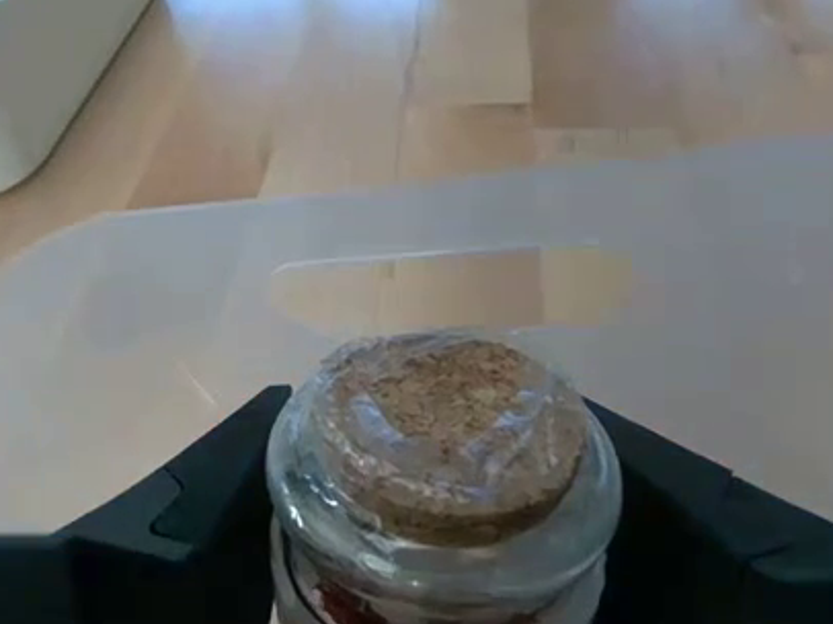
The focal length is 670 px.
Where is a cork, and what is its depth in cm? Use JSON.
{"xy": [452, 423], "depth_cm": 7.4}
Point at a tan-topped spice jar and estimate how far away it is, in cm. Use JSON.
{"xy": [444, 466], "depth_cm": 7.0}
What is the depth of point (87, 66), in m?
0.266
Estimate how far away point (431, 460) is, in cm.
7.1
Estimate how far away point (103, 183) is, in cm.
22.5
